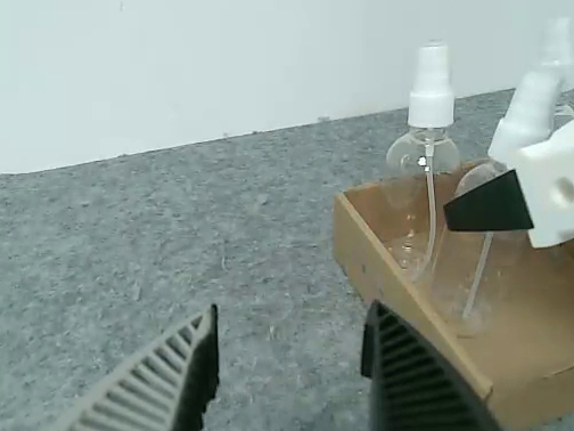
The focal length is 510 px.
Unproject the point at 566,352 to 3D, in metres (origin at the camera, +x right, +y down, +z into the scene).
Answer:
(0.141, 0.069, 0.261)

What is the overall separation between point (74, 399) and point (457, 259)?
201mm

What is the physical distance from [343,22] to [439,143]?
0.727 feet

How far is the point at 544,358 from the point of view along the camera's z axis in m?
0.258

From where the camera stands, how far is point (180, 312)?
28.2 centimetres

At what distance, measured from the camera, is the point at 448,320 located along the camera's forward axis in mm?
276

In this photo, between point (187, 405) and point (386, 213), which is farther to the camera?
point (386, 213)

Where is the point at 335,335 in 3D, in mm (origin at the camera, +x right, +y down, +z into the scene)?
(25, 63, 268)

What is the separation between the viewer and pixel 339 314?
0.279 m

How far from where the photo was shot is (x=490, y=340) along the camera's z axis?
0.270 metres

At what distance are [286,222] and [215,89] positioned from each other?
0.155 metres

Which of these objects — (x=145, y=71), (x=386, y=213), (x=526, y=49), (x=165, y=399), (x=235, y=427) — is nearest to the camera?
(x=165, y=399)

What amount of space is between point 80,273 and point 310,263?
140 millimetres

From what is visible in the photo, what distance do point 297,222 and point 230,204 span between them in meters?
0.051

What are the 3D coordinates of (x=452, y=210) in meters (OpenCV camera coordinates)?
(0.073, -0.002, 0.230)

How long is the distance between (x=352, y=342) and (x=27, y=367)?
0.548 ft

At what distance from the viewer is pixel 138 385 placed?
0.094 metres

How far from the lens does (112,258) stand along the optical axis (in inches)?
12.47

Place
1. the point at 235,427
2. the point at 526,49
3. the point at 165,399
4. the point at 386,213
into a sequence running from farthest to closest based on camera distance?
1. the point at 526,49
2. the point at 386,213
3. the point at 235,427
4. the point at 165,399

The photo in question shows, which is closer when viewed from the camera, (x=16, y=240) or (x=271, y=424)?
(x=271, y=424)

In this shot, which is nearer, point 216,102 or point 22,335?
point 22,335

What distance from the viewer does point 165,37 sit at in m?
0.399

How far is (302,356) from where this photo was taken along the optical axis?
0.260m
